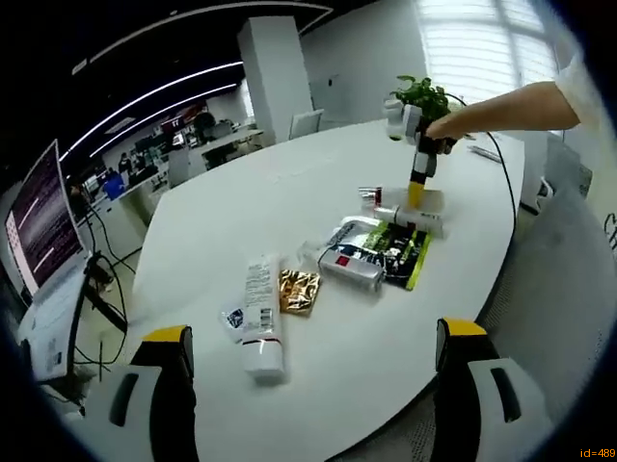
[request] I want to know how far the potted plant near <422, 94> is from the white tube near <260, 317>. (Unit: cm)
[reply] 111.8
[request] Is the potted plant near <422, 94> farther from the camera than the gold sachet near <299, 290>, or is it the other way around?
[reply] potted plant
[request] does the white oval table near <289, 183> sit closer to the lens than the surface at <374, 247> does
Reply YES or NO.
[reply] NO.
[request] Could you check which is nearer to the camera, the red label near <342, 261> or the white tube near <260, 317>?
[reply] white tube
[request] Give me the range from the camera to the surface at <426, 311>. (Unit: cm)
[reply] 19.9
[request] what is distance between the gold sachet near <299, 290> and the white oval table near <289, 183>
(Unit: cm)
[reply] 37.9
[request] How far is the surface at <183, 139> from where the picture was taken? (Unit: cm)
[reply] 377.0
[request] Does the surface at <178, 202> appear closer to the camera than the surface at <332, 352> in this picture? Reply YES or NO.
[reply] NO.
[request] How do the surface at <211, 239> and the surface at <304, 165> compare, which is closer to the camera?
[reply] surface at <211, 239>
